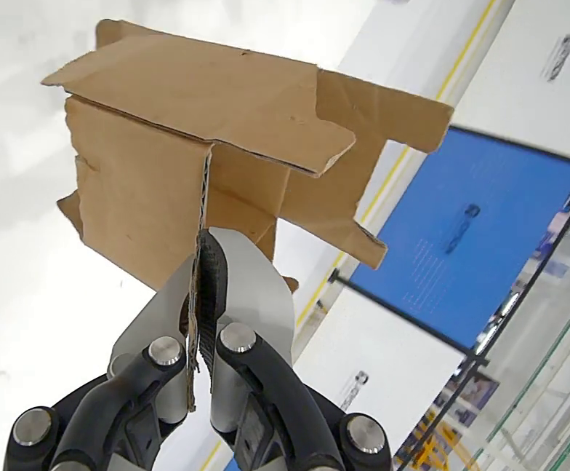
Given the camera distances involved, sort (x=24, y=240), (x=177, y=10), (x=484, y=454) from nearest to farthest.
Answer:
(x=24, y=240) → (x=177, y=10) → (x=484, y=454)

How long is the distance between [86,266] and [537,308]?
4462mm

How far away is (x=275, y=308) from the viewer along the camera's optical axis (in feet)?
0.302

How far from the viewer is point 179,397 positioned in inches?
3.16

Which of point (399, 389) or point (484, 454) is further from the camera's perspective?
point (484, 454)

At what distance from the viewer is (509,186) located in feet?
8.636

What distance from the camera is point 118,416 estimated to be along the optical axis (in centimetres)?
6.3

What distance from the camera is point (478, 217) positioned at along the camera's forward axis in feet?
8.783

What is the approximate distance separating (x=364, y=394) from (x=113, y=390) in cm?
300.8

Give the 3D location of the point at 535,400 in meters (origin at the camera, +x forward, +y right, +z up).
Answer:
(3.752, 2.477, -1.645)

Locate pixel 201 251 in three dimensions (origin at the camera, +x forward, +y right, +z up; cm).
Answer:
(11.2, -2.9, -0.6)

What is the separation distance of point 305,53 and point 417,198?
8.531ft

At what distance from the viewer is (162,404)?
7.8cm

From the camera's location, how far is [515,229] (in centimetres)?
254.4

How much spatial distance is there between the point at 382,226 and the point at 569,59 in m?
1.748

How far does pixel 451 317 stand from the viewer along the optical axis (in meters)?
2.587

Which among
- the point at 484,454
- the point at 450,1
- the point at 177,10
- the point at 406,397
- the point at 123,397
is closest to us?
the point at 123,397

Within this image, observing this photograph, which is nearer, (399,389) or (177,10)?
(177,10)

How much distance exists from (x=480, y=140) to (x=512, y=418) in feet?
9.590

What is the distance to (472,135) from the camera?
2.824m

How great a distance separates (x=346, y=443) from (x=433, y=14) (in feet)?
8.744

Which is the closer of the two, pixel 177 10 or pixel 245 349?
pixel 245 349

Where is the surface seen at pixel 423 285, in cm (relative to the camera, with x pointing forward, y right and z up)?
(272.1, 96.9, -36.7)
